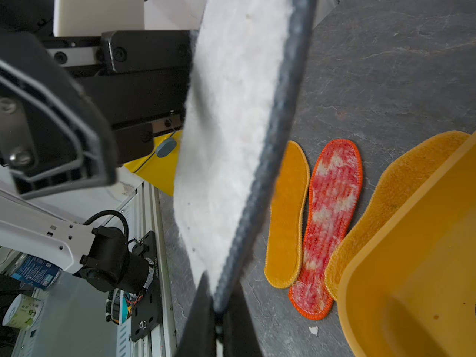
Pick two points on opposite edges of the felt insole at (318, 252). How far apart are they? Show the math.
Actual size ~ 24.3 cm
Endpoints: (303, 315), (346, 139)
Size in pixels = sqrt((346 - 303)**2 + (315 - 139)**2) = 181 px
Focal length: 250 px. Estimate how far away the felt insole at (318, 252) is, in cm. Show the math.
Depth = focal length * actual size / size in pixels = 250 * 24.3 / 181 = 33.6 cm
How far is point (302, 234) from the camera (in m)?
0.371
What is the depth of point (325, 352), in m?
0.275
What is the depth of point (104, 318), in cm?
55.2
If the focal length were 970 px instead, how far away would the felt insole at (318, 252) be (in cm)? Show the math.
Depth = focal length * actual size / size in pixels = 970 * 24.3 / 181 = 130.2 cm
